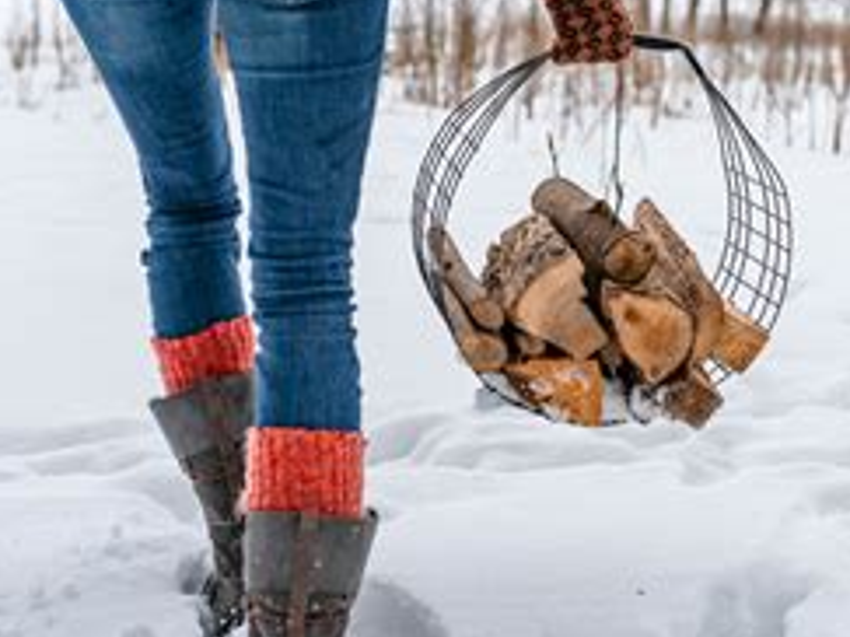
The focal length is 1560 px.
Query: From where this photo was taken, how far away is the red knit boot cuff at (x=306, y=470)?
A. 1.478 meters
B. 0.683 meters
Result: A
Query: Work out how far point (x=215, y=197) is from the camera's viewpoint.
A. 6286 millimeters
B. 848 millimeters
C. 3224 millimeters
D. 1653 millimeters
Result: D
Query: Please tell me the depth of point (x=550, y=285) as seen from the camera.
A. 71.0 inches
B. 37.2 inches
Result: A
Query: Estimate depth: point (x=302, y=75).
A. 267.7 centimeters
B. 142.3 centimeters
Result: B
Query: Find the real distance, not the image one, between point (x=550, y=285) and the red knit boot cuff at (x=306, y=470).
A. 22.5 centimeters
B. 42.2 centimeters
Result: B
